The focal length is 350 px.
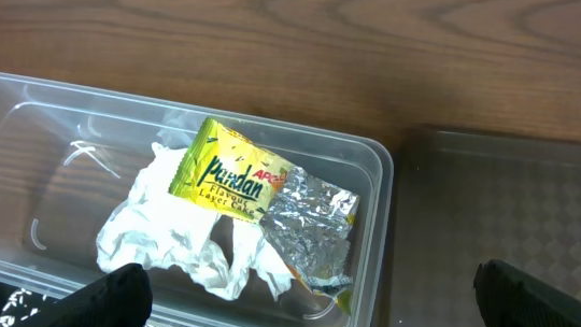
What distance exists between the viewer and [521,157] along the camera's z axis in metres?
0.298

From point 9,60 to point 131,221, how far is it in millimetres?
294

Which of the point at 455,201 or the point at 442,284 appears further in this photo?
the point at 455,201

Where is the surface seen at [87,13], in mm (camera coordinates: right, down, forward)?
(-244, -182, 430)

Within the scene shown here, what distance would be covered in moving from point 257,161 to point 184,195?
53 mm

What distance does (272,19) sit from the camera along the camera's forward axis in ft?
1.292

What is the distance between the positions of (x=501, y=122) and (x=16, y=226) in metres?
0.462

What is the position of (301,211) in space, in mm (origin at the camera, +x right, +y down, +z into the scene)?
(8, 32, 239)

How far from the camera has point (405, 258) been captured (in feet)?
0.915

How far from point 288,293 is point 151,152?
186 millimetres

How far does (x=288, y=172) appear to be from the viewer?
9.56 inches

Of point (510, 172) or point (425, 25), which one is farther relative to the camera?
point (425, 25)

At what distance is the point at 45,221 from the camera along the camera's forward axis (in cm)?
33.4

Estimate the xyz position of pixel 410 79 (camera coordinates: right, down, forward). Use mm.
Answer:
(121, -85, 344)

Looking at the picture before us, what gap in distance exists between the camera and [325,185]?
0.247 m

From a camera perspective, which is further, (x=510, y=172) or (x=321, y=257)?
(x=510, y=172)

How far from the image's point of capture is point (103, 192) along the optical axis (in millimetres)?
338

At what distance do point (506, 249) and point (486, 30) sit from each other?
23.0cm

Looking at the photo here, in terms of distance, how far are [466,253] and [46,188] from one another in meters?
0.385

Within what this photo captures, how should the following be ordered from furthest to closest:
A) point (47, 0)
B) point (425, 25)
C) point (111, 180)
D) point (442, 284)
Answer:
point (47, 0), point (425, 25), point (111, 180), point (442, 284)

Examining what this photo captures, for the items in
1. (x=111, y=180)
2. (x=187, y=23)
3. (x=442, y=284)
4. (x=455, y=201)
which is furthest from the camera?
(x=187, y=23)

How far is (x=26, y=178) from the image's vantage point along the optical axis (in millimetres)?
353

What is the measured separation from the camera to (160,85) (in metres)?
0.376
